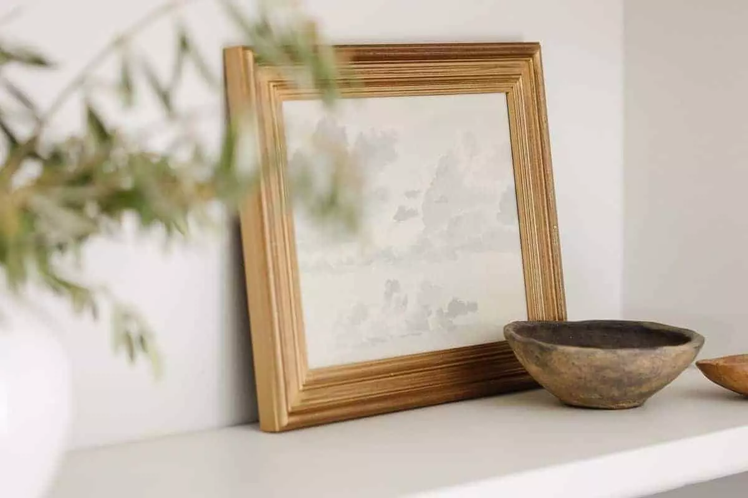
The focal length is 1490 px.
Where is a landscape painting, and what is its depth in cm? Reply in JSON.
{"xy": [412, 229], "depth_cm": 134.3}
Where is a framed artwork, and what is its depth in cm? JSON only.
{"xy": [412, 231], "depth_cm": 134.3}
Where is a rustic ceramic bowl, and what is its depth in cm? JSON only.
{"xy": [603, 359], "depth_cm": 124.1}
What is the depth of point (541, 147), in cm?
141.9
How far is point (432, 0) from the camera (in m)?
1.387
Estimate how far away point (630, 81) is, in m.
1.519
